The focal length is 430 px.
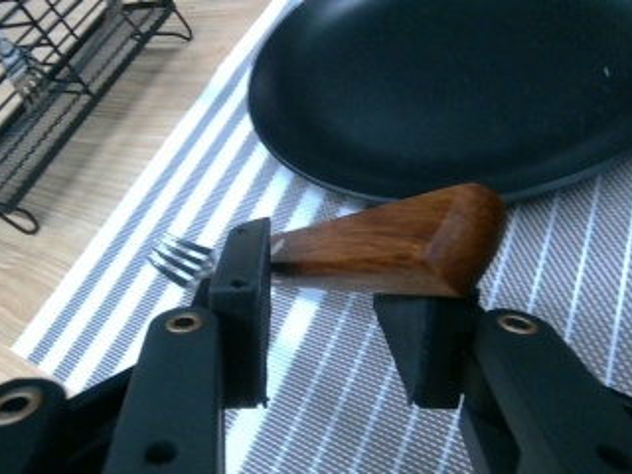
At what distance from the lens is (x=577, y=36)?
219 millimetres

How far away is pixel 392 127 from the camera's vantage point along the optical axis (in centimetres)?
22.0

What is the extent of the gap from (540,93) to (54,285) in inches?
10.75

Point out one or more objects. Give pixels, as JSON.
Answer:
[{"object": "fork", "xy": [378, 241]}]

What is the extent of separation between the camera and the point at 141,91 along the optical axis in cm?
32.7

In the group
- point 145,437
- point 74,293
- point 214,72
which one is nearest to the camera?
point 145,437

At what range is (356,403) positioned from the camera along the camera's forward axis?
6.28 inches

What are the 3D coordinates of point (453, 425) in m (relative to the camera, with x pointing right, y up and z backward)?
(0.046, -0.064, -0.148)

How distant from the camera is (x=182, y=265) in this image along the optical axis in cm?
21.7

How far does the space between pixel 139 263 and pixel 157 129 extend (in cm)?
11.3

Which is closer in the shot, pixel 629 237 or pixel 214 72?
pixel 629 237

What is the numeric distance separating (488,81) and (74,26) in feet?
1.401

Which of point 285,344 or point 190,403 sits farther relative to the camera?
point 285,344

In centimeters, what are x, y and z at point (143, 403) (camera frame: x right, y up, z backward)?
(-2.3, -2.2, -5.4)

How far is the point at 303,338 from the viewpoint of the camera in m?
0.179

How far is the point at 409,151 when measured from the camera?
0.207 meters

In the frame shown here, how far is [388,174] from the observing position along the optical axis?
19.4 cm

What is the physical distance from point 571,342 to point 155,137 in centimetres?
26.2
